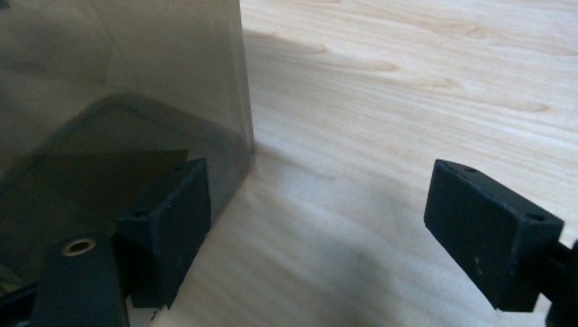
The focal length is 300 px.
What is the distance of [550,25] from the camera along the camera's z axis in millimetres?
203

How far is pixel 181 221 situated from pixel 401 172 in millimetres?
109

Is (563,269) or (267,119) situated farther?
(267,119)

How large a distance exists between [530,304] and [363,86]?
0.140 meters

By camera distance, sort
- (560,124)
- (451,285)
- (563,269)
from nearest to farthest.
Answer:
(563,269) → (451,285) → (560,124)

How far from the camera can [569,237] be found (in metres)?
0.123

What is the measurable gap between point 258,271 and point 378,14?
0.206 m

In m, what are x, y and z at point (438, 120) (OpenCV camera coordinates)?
(0.083, -0.024, 0.163)

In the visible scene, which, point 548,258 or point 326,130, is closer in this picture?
point 548,258

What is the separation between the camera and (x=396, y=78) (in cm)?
18.5

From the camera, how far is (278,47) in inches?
8.33

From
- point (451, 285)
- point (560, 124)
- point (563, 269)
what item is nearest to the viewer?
point (563, 269)

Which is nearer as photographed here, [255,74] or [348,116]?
[348,116]

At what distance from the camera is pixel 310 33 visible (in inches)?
8.59

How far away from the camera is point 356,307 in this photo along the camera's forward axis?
0.115 meters

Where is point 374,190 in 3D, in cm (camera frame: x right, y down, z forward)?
(4.1, 1.3, 14.3)

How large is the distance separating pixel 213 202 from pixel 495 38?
21.2 cm

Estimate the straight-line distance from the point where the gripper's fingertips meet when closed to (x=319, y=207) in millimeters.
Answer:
31

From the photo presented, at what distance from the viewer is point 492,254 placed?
2.82 inches

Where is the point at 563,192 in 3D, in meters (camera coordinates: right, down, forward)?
(0.126, 0.014, 0.134)

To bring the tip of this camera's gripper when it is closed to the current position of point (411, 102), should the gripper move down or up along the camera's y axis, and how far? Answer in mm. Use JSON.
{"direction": "up", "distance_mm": 42}

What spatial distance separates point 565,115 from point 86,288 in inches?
8.60

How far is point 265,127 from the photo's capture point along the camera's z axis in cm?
17.0

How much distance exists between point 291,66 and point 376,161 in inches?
3.57

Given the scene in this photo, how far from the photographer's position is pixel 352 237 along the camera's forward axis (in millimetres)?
130

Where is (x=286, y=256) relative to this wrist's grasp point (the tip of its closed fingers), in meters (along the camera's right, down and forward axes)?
(-0.009, 0.034, 0.015)

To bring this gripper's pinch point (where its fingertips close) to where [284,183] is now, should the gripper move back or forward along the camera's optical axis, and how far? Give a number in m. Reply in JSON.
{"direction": "forward", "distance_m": 0.036}
